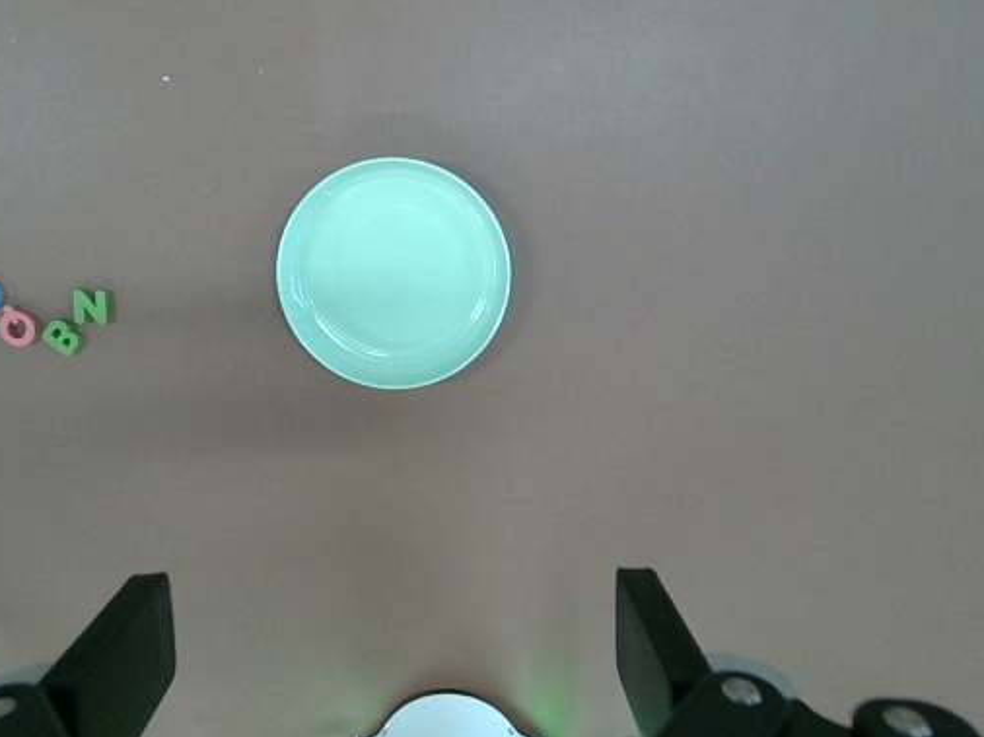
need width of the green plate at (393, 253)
I'd say 19.8 cm.

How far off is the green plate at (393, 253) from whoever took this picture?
65.3 cm.

